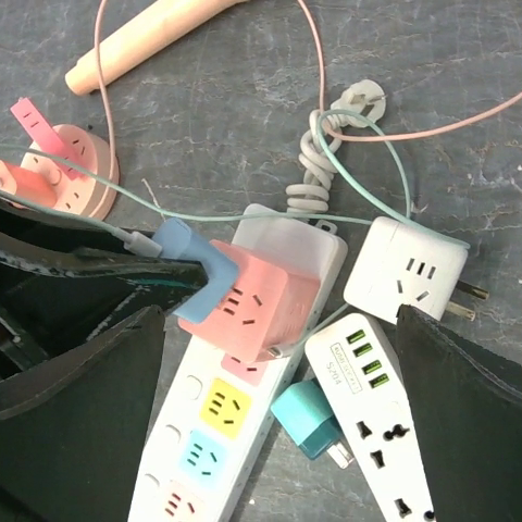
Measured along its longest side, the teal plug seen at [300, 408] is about 0.063 meters.
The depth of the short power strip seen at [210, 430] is 0.341 meters.
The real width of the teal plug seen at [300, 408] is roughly 0.031 meters.
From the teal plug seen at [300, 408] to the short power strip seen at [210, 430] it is 0.078 meters.
